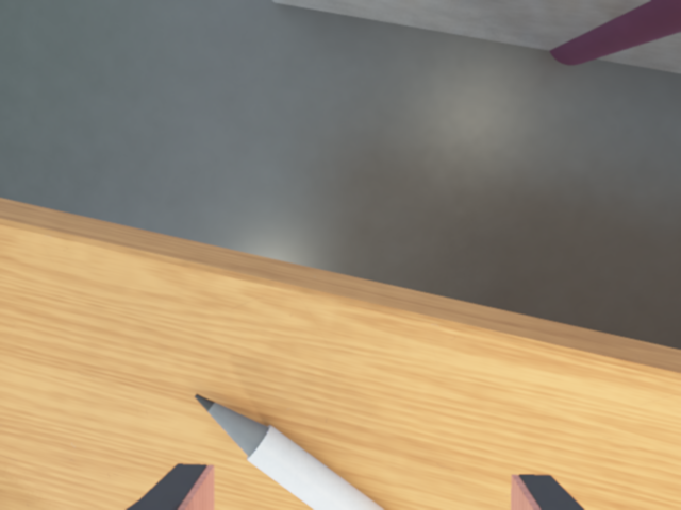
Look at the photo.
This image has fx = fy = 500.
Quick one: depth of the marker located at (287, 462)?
0.202 m.
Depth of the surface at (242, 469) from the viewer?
0.224 m.
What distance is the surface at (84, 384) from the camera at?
0.224 m.
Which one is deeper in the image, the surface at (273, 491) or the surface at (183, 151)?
The surface at (183, 151).
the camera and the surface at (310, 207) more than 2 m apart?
No.
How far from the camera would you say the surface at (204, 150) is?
1.001 m.
